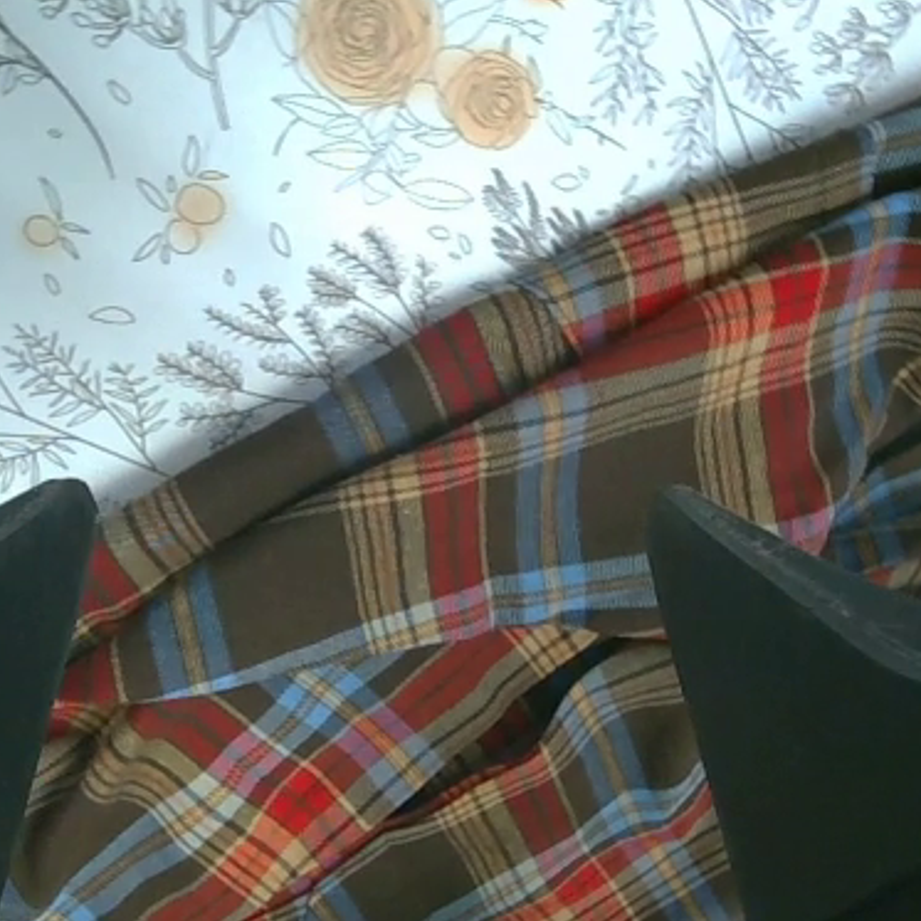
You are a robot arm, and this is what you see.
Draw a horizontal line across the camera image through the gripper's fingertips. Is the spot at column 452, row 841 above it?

No.

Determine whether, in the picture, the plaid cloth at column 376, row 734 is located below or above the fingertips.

In the picture, the plaid cloth at column 376, row 734 is below the fingertips.

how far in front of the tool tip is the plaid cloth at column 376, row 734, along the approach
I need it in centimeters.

3.3 cm more.

